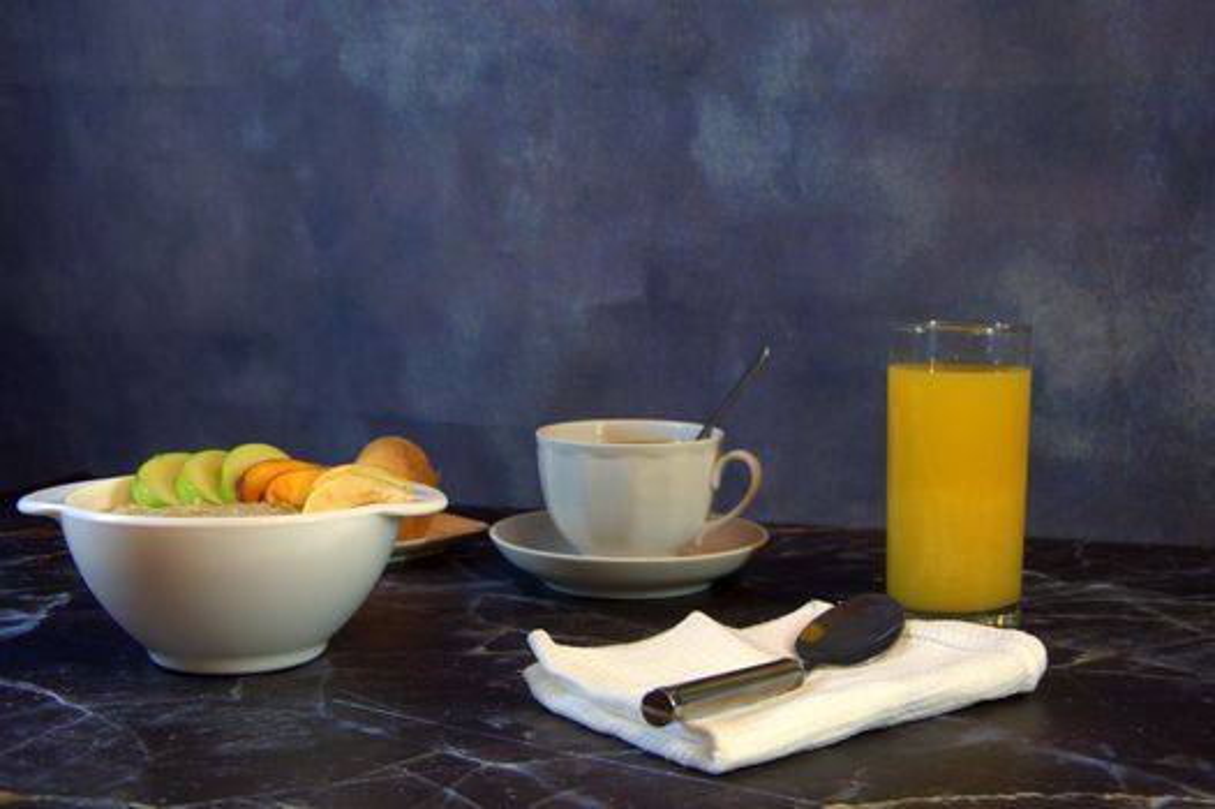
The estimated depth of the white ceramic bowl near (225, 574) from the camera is 1.1 m.
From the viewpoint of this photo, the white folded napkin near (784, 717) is 1.0 m away.
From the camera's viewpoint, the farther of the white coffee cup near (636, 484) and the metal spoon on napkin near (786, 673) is the white coffee cup.
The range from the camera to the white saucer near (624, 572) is 1.2 m.
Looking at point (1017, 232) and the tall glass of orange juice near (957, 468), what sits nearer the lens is the tall glass of orange juice near (957, 468).
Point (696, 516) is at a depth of 1.3 m.
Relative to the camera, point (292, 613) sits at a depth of 1.1 m.
